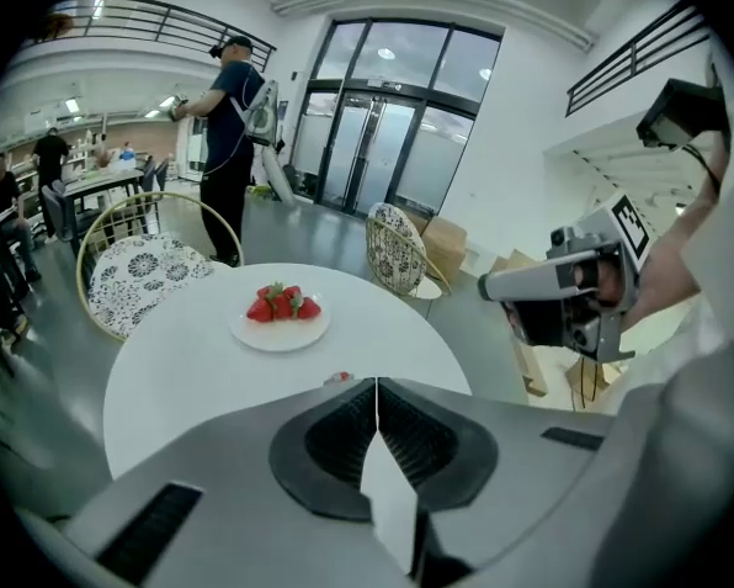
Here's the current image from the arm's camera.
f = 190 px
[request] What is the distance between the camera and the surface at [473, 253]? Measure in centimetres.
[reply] 270.5
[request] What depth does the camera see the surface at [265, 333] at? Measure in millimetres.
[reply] 224
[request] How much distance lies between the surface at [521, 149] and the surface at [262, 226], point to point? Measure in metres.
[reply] 3.891
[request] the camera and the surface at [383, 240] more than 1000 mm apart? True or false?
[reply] False.
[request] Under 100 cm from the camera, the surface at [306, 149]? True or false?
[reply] False.
